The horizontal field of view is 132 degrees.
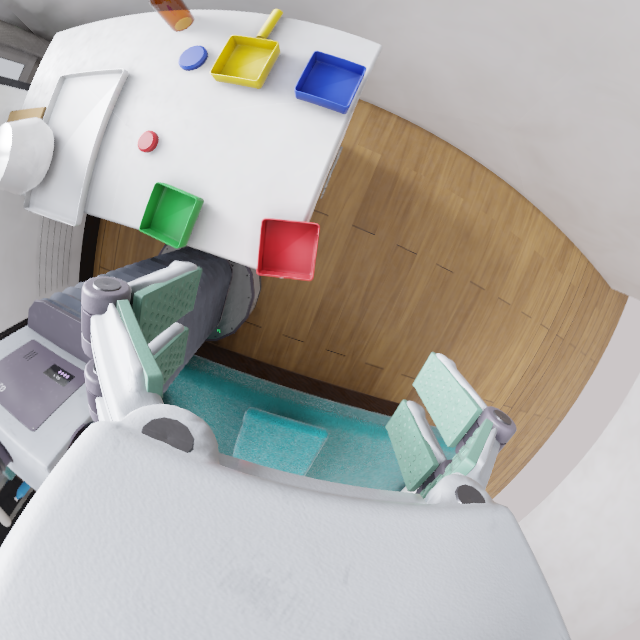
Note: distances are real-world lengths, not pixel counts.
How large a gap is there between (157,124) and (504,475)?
395.9 cm

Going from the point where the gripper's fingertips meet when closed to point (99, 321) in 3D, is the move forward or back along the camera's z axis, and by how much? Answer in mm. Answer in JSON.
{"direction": "back", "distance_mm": 71}

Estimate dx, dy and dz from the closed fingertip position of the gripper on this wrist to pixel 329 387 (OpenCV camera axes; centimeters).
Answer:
(6.6, 40.0, 155.8)

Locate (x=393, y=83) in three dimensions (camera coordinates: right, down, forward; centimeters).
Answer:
(33.6, -108.0, 91.2)

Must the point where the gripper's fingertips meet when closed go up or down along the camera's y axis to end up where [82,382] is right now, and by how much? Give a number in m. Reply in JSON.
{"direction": "down", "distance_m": 0.103}

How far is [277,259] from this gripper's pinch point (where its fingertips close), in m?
0.502

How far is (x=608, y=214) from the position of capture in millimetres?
807

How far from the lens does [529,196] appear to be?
132.2 centimetres

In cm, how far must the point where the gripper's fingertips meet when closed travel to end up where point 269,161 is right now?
54.2

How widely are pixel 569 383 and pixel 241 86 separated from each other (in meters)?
3.318

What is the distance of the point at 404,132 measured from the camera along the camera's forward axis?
1.268 metres

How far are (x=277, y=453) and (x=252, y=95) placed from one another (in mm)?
1195

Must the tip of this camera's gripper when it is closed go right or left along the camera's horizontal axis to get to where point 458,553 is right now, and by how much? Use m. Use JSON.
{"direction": "right", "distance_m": 0.028}

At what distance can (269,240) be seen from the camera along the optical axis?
0.582 metres

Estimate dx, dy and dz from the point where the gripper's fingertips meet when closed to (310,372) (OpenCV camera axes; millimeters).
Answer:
(-55, 324, 1662)

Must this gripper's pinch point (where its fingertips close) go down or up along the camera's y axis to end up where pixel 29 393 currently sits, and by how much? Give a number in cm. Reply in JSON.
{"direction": "down", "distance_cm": 11.4}

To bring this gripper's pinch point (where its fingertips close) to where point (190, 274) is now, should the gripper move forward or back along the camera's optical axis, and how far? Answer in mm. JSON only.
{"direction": "back", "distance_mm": 28}

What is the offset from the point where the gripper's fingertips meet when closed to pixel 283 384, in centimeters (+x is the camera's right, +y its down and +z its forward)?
(-19.9, 34.7, 140.5)

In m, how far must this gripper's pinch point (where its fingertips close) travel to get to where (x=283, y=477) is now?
0.088

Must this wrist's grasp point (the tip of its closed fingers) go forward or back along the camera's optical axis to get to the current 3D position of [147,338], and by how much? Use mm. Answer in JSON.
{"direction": "back", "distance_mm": 48}
